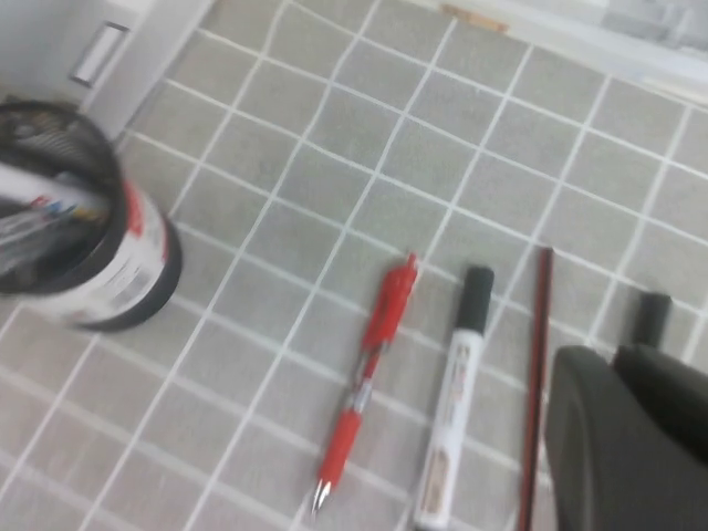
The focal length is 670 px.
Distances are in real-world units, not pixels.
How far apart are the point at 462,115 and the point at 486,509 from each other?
21.9cm

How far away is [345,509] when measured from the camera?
34.1cm

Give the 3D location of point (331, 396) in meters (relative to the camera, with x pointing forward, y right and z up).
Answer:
(0.357, -0.007, -0.066)

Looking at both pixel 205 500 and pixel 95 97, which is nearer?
pixel 205 500

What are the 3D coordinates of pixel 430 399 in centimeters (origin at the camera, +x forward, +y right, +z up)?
(35.4, 4.5, -6.7)

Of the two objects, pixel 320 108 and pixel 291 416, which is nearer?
pixel 291 416

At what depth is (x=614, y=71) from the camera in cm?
39.3

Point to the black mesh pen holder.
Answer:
[79, 222]

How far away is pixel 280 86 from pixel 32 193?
16.8 cm

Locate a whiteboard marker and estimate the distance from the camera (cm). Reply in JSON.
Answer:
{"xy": [653, 316], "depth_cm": 34.6}

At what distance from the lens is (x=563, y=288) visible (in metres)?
0.365

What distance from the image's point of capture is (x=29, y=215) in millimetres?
297

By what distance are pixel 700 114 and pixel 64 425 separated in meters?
0.394

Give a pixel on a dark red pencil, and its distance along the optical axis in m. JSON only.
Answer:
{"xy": [537, 388], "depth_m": 0.351}

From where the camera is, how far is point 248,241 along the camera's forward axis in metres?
0.384

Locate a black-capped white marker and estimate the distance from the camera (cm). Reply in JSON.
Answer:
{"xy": [454, 408], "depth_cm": 33.9}

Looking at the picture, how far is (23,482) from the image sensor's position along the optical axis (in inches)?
13.95

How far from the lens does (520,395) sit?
35.1 centimetres

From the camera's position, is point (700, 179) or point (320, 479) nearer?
point (320, 479)

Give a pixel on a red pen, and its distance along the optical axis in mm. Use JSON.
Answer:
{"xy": [366, 382], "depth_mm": 351}

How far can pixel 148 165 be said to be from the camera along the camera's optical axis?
40.0cm

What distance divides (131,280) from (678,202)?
0.296m
